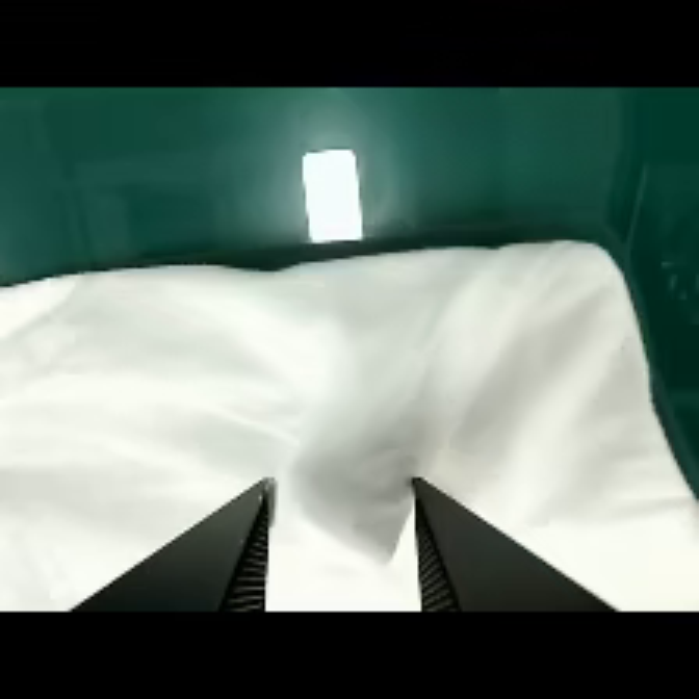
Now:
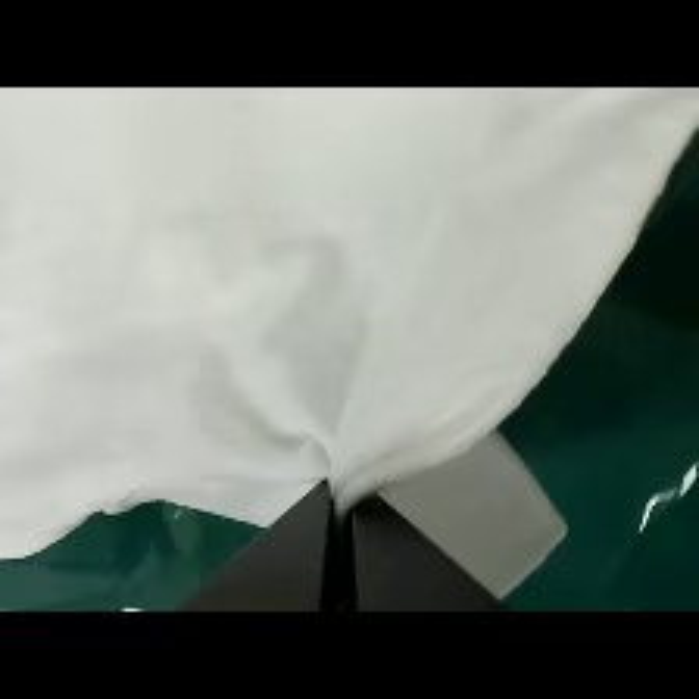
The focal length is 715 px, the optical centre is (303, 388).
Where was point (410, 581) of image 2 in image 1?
on the gripper
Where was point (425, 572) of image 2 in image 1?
on the gripper
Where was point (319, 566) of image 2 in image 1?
on the gripper
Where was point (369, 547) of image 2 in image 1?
on the gripper
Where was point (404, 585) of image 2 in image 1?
on the gripper
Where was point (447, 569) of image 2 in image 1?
on the gripper
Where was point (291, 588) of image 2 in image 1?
on the gripper
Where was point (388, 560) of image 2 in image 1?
on the gripper
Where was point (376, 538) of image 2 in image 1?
on the gripper
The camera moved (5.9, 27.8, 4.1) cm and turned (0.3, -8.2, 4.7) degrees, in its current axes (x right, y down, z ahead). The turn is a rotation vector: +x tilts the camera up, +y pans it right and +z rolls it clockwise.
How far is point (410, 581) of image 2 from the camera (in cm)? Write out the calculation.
In image 1: it moves with the camera, so can't triangulate
Estimated depth ≈ 11.4 cm
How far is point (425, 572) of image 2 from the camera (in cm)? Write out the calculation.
In image 1: it moves with the camera, so can't triangulate
Estimated depth ≈ 11.7 cm
